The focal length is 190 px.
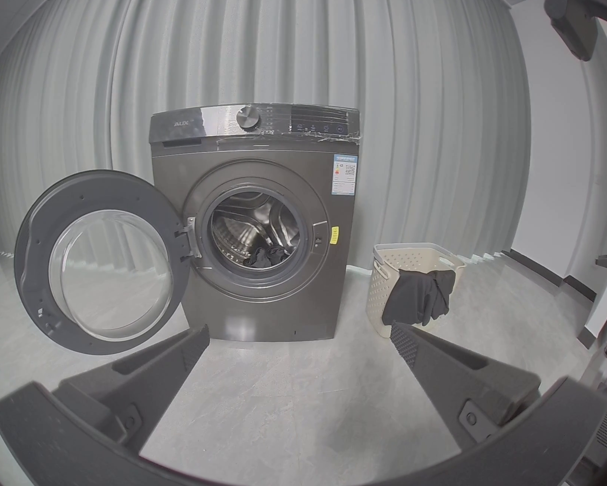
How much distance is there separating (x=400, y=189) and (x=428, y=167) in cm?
26.3

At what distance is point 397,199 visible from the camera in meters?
1.155

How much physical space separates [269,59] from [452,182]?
54.99 inches

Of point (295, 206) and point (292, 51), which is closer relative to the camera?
point (295, 206)

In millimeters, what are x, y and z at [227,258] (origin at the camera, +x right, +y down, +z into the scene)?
(-269, 56, 660)

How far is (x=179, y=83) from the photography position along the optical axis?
718 millimetres

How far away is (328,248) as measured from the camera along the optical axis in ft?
1.953

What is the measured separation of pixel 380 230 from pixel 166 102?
1452mm

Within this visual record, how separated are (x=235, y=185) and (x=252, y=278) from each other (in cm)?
30.6

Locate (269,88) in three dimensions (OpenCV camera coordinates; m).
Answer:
(-0.168, -0.789, 0.807)

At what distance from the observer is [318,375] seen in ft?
2.073

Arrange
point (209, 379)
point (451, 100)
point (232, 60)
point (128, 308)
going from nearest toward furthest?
point (128, 308), point (209, 379), point (232, 60), point (451, 100)

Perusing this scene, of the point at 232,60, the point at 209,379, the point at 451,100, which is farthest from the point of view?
the point at 451,100

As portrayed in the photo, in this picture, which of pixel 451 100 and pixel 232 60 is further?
pixel 451 100

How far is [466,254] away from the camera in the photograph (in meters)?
1.439

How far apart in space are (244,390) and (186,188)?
67.7cm

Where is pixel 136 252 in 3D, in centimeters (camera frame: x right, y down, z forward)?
(-39.6, 2.8, 36.7)

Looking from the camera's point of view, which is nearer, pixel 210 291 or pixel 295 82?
pixel 210 291

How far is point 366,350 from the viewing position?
735mm

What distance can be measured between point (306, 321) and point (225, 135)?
2.189 ft

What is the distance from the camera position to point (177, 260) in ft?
1.595

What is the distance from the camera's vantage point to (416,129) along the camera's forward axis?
0.956 m

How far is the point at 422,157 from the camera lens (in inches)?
42.51
